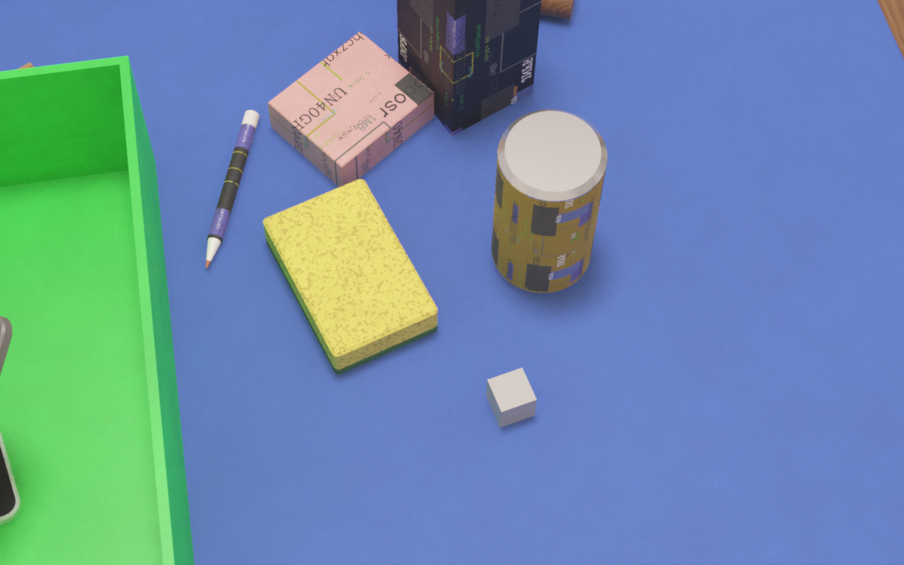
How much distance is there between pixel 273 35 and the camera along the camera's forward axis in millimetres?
1198

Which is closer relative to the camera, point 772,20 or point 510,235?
point 510,235

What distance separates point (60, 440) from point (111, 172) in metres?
0.197

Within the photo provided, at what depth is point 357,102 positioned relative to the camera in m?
1.134

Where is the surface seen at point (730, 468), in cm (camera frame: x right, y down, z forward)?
(17.2, 11.5, 104.1)

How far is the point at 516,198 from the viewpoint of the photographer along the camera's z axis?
1.008 m

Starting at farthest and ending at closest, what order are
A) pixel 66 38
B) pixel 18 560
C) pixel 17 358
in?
pixel 66 38
pixel 17 358
pixel 18 560

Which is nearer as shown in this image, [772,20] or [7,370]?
[7,370]

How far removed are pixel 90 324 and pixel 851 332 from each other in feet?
1.611

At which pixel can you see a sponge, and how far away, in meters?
[350,276], 1.071 meters

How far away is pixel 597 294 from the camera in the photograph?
1099 millimetres

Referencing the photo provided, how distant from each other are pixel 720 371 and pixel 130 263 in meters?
0.389

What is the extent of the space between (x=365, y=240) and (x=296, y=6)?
0.220 metres

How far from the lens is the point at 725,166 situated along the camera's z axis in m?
1.149

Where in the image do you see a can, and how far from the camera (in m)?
(546, 200), 0.995 m

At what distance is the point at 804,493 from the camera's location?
3.392 ft

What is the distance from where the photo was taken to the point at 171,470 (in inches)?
37.13

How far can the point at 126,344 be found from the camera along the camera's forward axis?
1.074m

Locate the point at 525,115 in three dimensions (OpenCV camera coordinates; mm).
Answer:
(45, -102, 1022)
